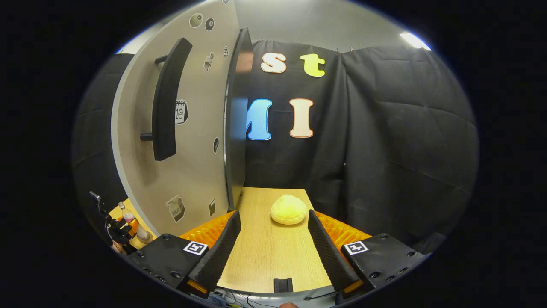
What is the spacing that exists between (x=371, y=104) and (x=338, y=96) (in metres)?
0.244

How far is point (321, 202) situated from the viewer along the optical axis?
0.959 metres

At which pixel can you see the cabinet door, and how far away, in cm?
(192, 141), 20.4 cm

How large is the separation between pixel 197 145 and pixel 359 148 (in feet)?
2.759

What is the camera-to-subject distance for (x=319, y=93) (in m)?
0.798

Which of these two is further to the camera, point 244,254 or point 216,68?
point 244,254

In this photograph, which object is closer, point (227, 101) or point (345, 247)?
point (345, 247)

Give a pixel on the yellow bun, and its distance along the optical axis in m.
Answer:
[289, 209], 0.548 m

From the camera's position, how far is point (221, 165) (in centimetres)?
37.9

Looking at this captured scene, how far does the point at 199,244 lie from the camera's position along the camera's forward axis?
64 mm

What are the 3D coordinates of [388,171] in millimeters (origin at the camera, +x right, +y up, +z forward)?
(642, -91, 566)

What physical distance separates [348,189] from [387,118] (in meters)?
0.575

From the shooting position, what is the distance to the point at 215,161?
0.331 m

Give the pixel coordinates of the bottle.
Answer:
(130,220)

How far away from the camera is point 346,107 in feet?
2.485

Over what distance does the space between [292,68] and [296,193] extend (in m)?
0.977

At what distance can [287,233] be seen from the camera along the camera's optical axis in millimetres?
478

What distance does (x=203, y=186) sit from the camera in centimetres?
25.6

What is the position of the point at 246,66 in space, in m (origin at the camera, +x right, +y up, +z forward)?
(-0.123, 0.455, 0.472)

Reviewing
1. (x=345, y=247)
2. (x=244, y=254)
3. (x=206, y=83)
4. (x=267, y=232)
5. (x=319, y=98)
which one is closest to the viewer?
(x=345, y=247)
